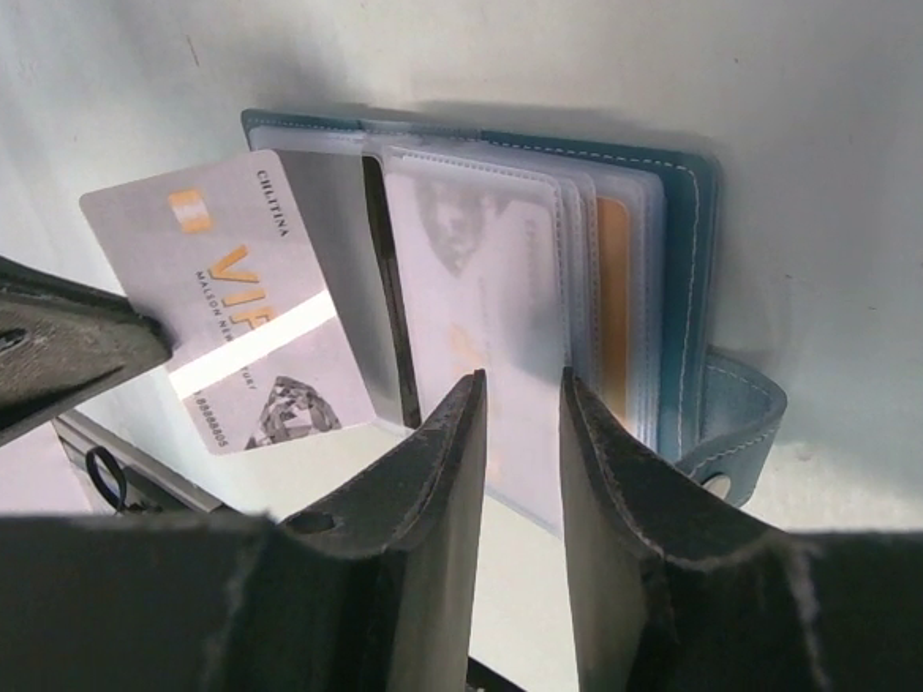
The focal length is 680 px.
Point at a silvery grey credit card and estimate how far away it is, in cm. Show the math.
Pixel: (199, 226)
Endpoints: (183, 171), (272, 443)
Apparent size = √((272 - 183)² + (443 - 171)²) = 286 px
Physical size ≈ 8.3 cm
Depth = focal length · physical size / apparent size = 680 · 8.3 / 286 = 19.7 cm
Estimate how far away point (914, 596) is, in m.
0.03
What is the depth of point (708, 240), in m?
0.13
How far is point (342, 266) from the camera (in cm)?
20.0
